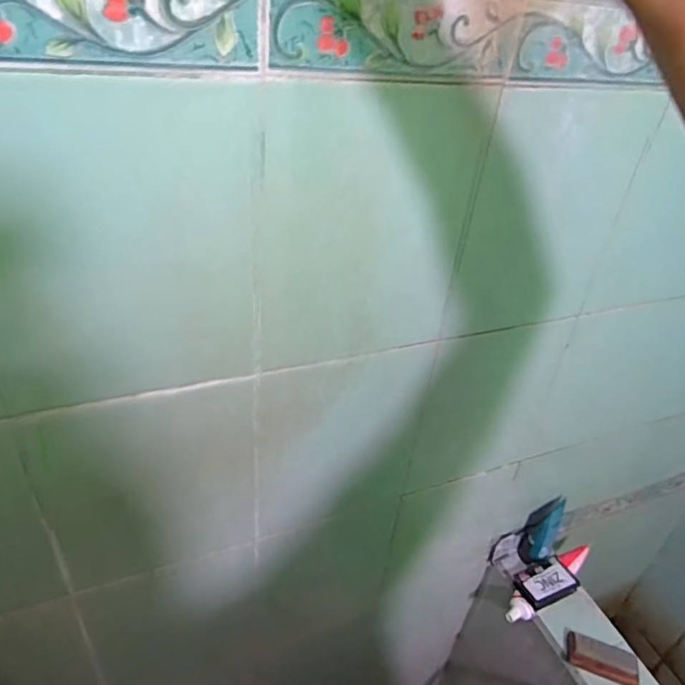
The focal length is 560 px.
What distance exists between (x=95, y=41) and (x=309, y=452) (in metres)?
0.429

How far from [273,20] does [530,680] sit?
105.8 cm

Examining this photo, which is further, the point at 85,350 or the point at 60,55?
the point at 85,350

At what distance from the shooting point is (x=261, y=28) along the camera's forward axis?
0.367m

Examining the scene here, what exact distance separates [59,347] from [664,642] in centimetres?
167.9

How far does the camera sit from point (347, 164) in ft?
1.461

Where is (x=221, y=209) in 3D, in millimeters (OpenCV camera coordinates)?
(-91, -100, 425)

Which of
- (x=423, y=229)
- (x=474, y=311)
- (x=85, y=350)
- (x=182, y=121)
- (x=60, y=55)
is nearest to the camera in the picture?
(x=60, y=55)

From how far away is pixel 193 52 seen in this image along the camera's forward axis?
35.9 centimetres

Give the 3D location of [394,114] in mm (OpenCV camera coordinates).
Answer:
(40, -176, 436)

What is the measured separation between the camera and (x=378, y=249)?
0.508m

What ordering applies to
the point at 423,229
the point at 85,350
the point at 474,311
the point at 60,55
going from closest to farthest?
the point at 60,55 < the point at 85,350 < the point at 423,229 < the point at 474,311

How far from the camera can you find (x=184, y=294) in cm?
45.2

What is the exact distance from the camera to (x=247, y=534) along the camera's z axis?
2.176 ft

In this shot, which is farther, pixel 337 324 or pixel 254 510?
pixel 254 510

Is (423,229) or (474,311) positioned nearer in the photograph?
(423,229)

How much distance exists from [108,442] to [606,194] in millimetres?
561

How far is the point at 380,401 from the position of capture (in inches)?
24.35

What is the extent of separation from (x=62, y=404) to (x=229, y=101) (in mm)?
275

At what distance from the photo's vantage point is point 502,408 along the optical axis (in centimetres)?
75.7

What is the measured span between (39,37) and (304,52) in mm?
160

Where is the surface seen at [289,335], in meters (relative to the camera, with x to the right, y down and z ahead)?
(-0.048, -0.006, 0.512)

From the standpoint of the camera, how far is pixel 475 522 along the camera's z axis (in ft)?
2.916
